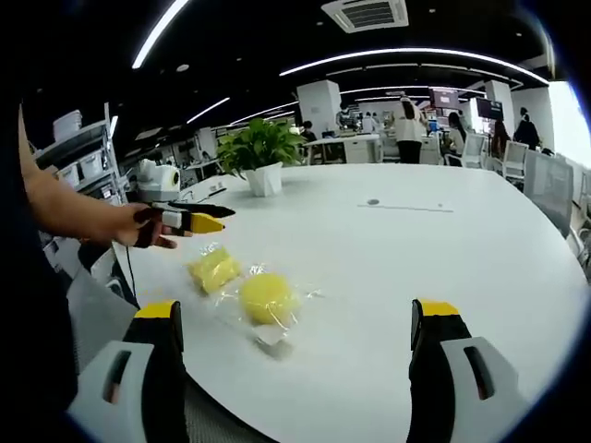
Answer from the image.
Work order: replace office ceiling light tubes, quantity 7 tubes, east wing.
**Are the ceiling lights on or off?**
On

**When you look at this photo, can you tell me which of the two, the spot at column 267, row 137 or the spot @ column 265, row 298, is positioned farther away from the camera that took it?**
spot at column 267, row 137

**The white pot @ column 263, row 181 is how far from the camera in mm? Just the number.**
774

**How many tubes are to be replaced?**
7 tubes

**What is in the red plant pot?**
The plant pot is white, not red, and it holds a leafy green plant.

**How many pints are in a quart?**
2 pints

**How far is the spot at column 339, row 342 from the white desk @ column 444, row 248 in mm? Just the number.**
279

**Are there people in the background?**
Yes, several people are in the background.

**Checking: how far is the white desk @ column 444, row 248 from my camera right now in mm? Just the number.**
305

